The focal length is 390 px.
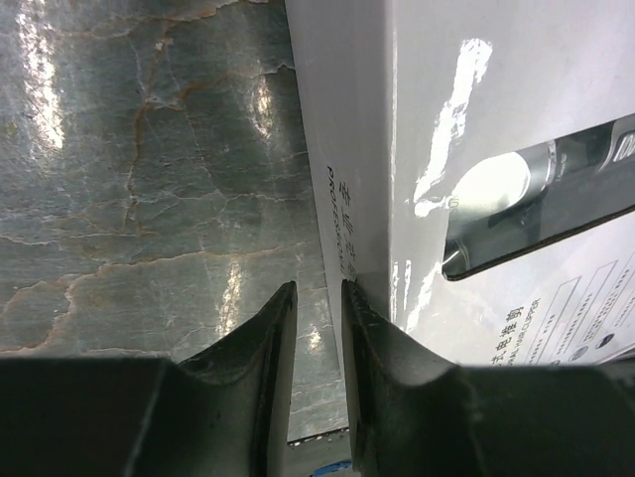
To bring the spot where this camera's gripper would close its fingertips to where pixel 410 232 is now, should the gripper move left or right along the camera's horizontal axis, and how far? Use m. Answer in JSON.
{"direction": "right", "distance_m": 0.024}

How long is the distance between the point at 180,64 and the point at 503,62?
0.286 ft

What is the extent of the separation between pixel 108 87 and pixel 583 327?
23.0 cm

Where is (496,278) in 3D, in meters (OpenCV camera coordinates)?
(0.059, 0.013, 0.132)

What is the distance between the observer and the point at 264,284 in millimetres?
181

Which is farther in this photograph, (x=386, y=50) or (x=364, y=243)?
(x=364, y=243)

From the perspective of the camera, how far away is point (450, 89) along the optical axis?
0.257 ft

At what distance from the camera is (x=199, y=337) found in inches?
7.31

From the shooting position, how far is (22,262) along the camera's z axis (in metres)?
0.131

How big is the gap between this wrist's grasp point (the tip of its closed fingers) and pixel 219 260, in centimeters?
4.5

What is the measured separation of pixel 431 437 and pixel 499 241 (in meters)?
0.100

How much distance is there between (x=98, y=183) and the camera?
0.125m

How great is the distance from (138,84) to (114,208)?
43 mm

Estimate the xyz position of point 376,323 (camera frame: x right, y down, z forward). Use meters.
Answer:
(0.013, 0.021, 0.099)

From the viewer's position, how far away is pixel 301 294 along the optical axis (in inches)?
7.64

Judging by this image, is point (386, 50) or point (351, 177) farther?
point (351, 177)

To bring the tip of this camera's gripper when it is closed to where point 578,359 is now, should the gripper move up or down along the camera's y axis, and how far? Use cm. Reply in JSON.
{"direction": "down", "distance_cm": 5.1}

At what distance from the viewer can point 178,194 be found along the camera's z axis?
5.41 inches

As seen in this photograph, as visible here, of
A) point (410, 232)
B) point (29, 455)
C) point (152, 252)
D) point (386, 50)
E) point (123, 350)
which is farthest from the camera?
point (123, 350)

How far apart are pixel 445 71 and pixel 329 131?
0.040m

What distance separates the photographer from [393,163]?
8.6cm

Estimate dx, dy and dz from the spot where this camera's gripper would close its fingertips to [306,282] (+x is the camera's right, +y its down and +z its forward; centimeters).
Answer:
(-0.7, 0.2, 4.1)

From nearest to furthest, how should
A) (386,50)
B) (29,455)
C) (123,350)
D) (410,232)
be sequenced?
(29,455) → (386,50) → (410,232) → (123,350)

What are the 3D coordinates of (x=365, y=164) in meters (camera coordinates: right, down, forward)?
(0.010, -0.018, 0.094)

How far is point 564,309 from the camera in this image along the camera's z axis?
17.2cm

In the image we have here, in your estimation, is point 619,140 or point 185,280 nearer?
point 619,140
